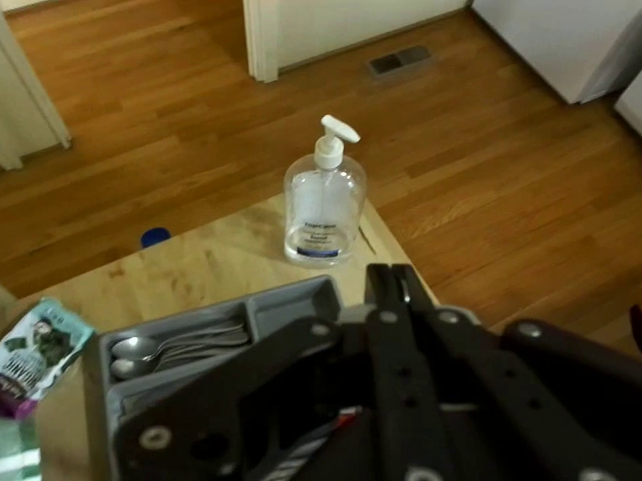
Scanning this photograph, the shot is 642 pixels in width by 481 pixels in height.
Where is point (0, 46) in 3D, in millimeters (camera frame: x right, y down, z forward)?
(-991, -601, 1474)

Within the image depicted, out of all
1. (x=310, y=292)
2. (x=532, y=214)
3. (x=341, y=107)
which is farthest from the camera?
(x=341, y=107)

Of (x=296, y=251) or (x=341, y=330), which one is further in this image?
(x=296, y=251)

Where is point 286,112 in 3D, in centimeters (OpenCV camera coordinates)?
(-14.1, -51.9, 198.6)

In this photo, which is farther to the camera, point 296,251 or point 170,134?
point 170,134

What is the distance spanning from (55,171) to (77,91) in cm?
41.8

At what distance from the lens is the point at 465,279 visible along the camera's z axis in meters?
1.73

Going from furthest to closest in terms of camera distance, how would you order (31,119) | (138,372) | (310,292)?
(31,119) → (310,292) → (138,372)

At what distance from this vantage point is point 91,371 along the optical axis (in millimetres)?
610

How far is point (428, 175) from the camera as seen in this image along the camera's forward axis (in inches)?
76.87

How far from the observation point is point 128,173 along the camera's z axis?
1781mm

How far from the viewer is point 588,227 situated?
6.203 feet

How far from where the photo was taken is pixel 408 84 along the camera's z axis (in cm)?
218.5

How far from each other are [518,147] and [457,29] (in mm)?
731

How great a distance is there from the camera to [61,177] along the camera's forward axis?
5.762 ft

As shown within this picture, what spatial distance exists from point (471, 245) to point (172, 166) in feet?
3.73

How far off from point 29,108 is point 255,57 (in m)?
0.88

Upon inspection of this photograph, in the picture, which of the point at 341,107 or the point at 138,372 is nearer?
the point at 138,372

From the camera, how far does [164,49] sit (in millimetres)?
2134

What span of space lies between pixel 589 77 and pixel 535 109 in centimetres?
22.7

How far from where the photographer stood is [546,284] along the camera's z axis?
1.76 m

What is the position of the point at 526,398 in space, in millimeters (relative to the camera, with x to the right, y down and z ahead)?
(37, 29, 91)

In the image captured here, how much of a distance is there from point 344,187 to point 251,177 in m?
1.28
